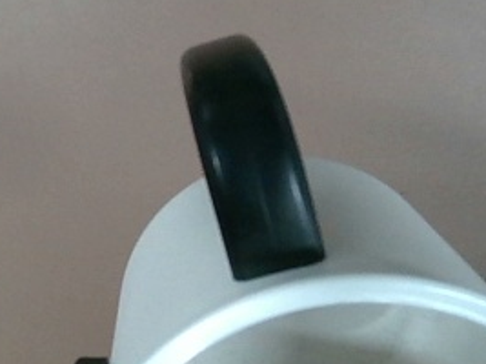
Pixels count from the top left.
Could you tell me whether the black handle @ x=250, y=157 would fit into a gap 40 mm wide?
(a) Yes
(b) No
(a)
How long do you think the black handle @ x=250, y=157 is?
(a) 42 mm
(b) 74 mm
(a)
